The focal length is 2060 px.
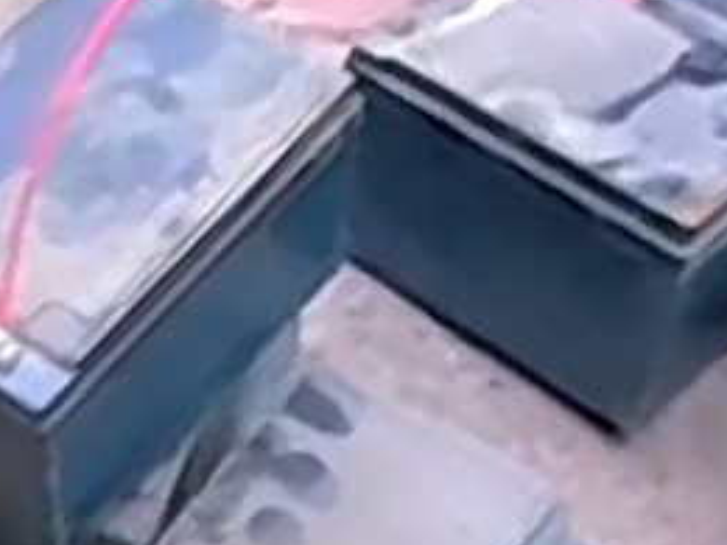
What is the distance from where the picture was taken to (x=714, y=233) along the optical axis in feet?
2.332

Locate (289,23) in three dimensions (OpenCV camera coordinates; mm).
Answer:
(-34, -111, 933)

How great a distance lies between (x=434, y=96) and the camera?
0.747 meters

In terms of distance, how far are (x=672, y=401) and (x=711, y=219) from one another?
8.8cm

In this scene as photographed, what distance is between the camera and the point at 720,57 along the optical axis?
2.575ft

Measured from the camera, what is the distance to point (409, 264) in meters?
0.800

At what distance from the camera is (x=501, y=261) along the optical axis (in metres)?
0.766

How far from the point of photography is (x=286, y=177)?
0.597 metres

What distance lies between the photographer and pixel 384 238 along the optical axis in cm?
80.1

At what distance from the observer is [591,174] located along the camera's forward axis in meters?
0.724

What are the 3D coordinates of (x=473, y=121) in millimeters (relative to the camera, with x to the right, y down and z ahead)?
(38, -53, 741)

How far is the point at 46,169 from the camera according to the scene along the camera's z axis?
0.582 metres

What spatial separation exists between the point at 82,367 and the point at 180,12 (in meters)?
0.131

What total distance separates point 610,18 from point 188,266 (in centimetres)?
26.7

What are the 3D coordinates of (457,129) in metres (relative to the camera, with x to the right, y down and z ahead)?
(0.032, -0.050, 0.742)
